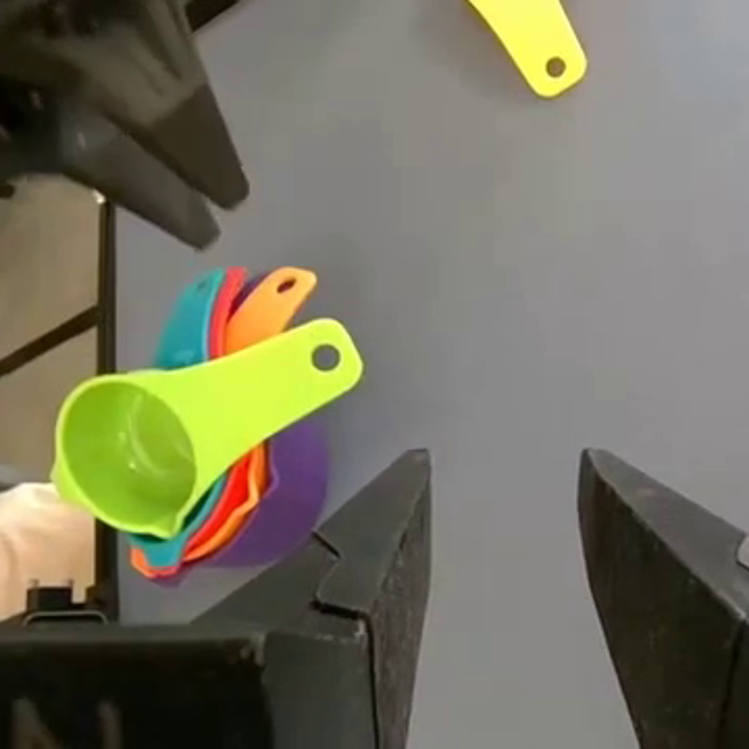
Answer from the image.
**Question:** In a mirror-image copy of this photo, is the yellow handle at pixel (564, 65) to the right or left of the green cup at pixel (157, 427)?
**Answer:** left

**Question:** Scanning the image left to right, which of the yellow handle at pixel (564, 65) or the green cup at pixel (157, 427) would the arm reach last?
**Answer:** the yellow handle

